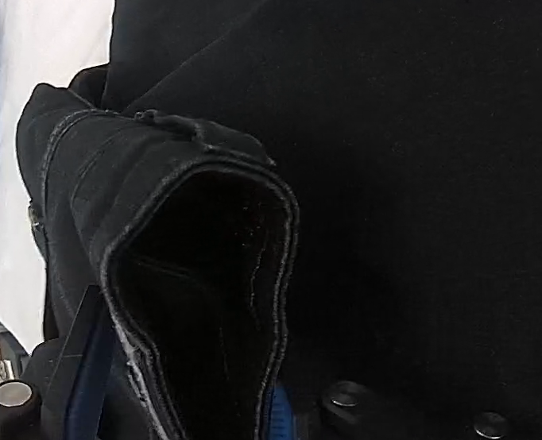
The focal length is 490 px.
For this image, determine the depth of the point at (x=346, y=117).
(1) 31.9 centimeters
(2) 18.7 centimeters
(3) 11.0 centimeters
3
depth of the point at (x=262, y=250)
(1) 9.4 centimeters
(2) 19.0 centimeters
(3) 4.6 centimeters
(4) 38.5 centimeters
1
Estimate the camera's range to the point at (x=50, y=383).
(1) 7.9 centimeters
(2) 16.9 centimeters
1
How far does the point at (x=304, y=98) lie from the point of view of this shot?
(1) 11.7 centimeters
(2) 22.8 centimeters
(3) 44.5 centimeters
1
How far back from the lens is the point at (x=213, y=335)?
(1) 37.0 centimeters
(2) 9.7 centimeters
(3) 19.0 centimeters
2
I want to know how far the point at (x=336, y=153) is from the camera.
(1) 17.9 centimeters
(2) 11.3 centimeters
2
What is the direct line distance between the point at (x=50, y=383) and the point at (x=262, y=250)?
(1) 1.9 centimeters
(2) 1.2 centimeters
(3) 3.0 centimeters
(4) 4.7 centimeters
4
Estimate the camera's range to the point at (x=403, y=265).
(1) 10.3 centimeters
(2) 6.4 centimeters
1
